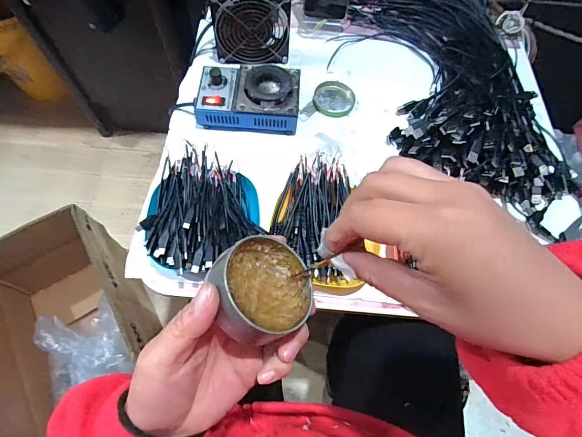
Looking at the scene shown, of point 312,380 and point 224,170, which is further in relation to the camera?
point 312,380

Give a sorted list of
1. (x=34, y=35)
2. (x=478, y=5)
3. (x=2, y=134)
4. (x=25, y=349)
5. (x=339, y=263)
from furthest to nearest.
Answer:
(x=2, y=134) > (x=34, y=35) > (x=25, y=349) > (x=478, y=5) > (x=339, y=263)

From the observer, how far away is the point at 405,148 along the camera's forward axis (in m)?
0.53

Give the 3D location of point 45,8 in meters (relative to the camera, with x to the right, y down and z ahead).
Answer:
(-0.525, -0.449, 0.769)

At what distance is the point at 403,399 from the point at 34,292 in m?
0.93

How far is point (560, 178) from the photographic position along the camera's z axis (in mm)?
511

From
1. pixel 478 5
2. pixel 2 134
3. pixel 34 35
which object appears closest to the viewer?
pixel 478 5

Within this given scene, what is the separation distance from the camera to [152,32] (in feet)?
2.62

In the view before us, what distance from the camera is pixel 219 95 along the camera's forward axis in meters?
0.53

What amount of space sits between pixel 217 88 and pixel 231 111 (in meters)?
0.05

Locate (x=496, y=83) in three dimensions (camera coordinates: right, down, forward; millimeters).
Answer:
(311, -203, 541)

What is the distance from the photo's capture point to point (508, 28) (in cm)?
64.7

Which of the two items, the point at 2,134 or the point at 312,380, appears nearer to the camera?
the point at 312,380

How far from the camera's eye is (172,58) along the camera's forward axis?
84.9cm

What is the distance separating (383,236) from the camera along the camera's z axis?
17.6 cm

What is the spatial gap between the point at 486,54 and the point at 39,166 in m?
1.14

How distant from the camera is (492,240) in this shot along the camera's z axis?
0.16 metres

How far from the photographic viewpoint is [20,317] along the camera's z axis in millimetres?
824

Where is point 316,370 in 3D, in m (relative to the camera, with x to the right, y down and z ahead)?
(0.065, 0.383, 0.903)

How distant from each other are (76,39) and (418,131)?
81.1cm

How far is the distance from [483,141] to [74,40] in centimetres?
90.1

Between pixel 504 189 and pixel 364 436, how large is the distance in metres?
0.37
